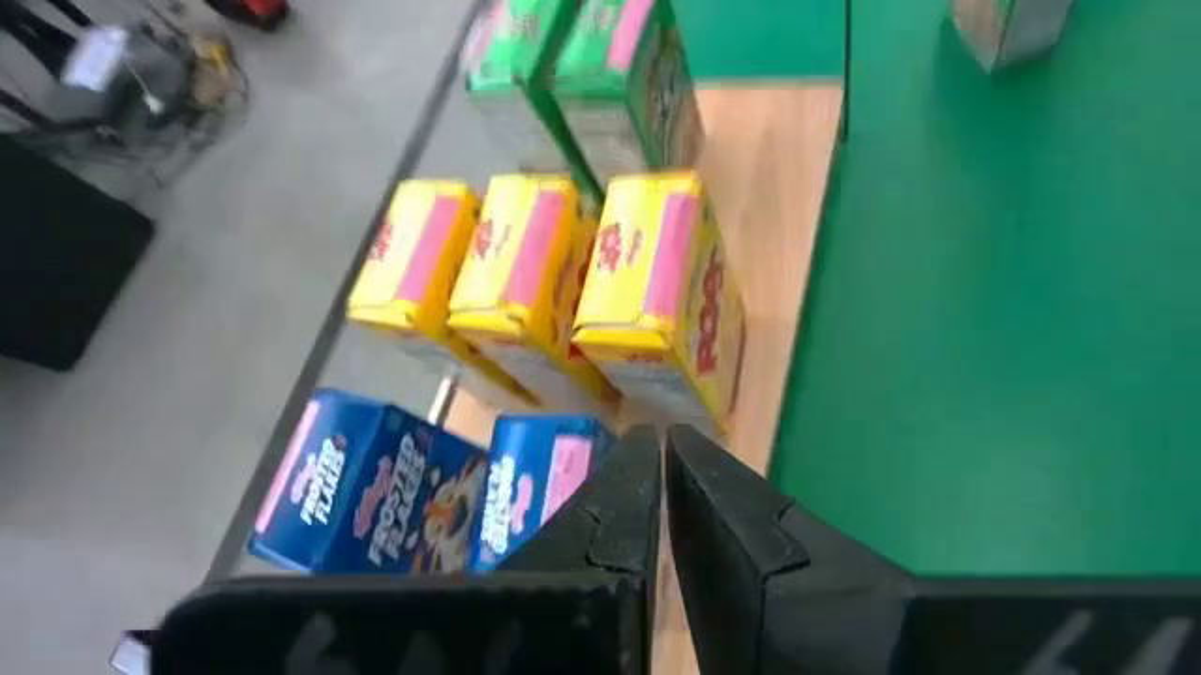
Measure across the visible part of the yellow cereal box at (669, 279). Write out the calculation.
Actual size: about 10.5 cm
Endpoints: (645, 404), (690, 172)
Apparent size = sqrt((690 - 645)^2 + (404 - 172)^2) = 236 px
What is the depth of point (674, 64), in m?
0.333
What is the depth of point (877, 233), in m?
0.384
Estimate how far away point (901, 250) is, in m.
0.374
